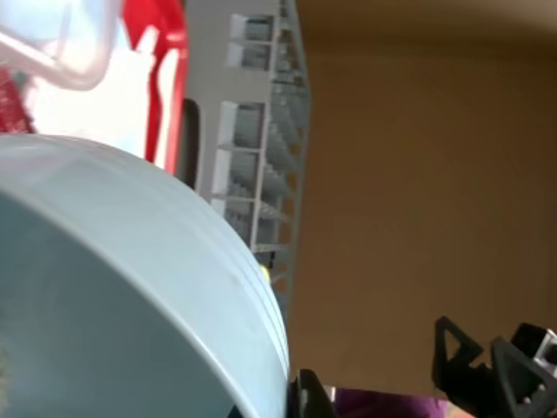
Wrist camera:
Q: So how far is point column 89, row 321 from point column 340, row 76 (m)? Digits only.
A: 0.979
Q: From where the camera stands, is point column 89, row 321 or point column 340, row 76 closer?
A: point column 89, row 321
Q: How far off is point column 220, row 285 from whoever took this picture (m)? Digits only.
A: 0.069
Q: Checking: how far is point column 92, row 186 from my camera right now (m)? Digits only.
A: 0.065
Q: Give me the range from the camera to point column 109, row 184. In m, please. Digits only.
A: 0.068
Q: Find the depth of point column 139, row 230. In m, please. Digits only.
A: 0.063
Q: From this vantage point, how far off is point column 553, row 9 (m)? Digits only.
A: 0.798
